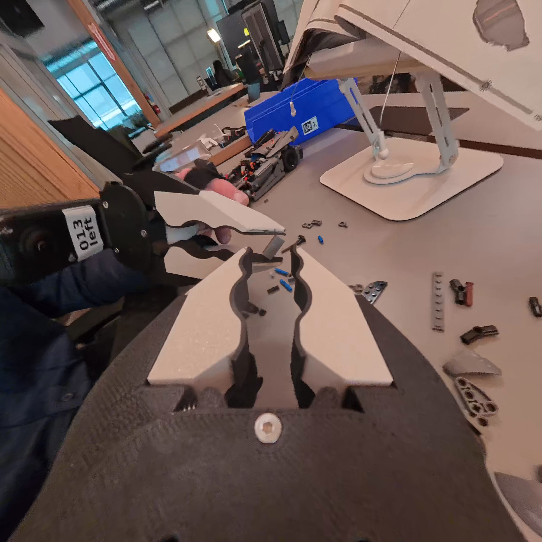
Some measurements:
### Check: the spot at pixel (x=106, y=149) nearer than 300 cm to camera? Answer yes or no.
yes

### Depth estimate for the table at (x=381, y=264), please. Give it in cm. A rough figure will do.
26 cm.

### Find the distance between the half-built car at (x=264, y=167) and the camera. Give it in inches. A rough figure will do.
That's 19 in.

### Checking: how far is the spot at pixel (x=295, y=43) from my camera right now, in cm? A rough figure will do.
About 40 cm.

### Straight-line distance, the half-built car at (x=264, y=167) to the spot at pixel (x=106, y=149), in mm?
It comes to 1380 mm.

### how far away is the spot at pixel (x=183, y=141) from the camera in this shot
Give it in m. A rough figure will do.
About 1.33 m from the camera.

